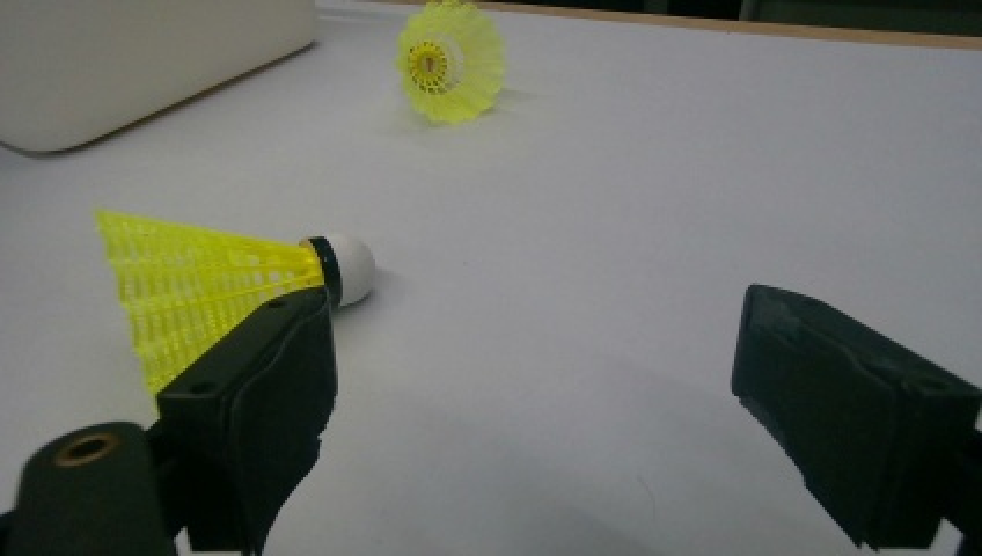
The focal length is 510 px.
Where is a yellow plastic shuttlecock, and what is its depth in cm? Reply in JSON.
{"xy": [452, 52], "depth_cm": 29.0}
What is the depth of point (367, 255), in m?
0.18
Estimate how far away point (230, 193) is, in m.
0.26
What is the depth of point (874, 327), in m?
0.16
